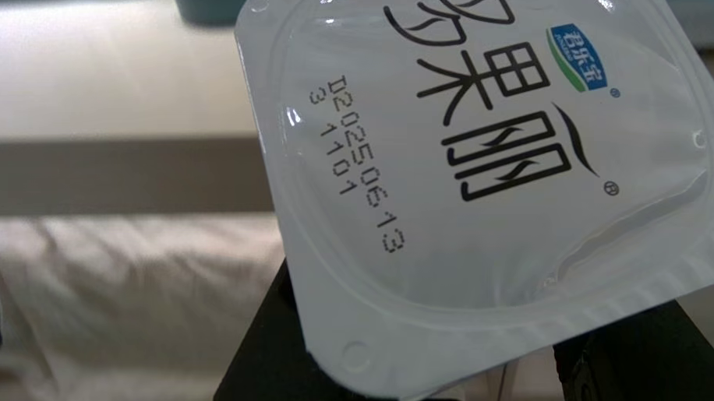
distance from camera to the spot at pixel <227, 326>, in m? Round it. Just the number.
0.79
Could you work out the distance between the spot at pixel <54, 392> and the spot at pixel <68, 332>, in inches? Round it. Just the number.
4
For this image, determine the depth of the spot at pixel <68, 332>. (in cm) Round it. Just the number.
83
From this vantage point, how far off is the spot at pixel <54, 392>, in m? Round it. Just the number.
0.83
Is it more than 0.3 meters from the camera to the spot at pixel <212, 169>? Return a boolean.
true
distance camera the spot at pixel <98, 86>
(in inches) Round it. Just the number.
20
